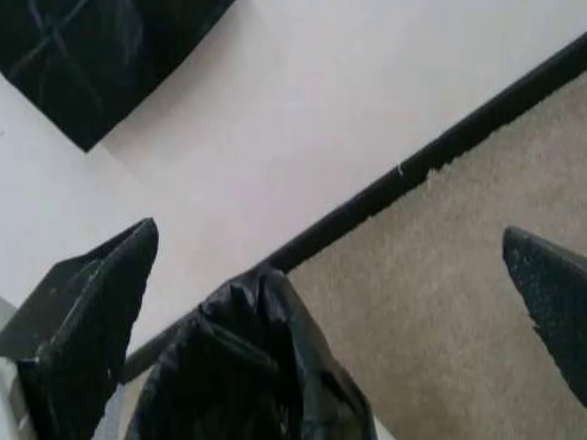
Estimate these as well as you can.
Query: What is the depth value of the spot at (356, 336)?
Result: Roughly 66.7 centimeters
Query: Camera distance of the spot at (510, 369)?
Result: Roughly 51.7 centimeters
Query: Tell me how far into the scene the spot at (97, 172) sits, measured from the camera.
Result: Roughly 63.8 centimeters
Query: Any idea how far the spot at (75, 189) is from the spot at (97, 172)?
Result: Roughly 5.2 centimeters
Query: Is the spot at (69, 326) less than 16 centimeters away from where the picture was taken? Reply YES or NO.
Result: YES
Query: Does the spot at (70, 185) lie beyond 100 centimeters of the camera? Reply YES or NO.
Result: NO
